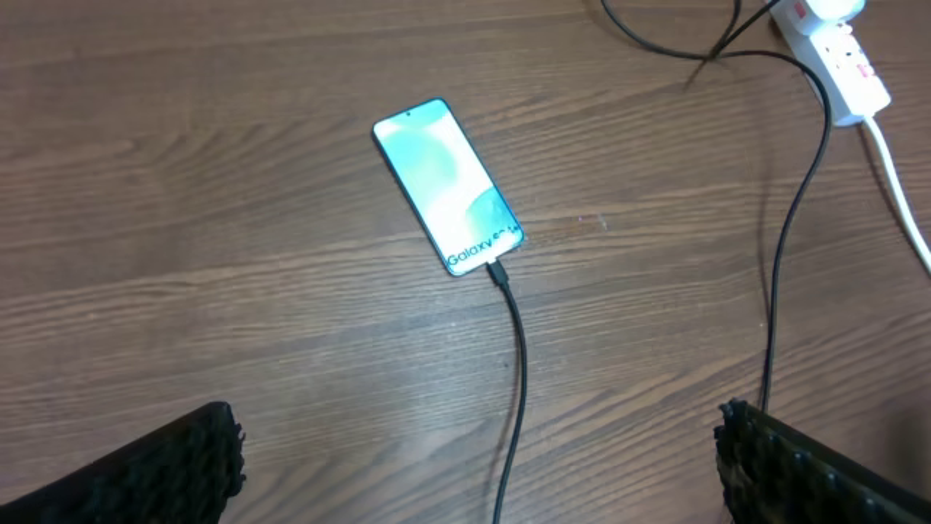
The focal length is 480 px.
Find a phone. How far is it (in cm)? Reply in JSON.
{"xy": [454, 195], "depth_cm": 41.3}
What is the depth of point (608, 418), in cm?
39.0
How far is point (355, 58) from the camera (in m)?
0.45
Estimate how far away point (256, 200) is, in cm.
39.5
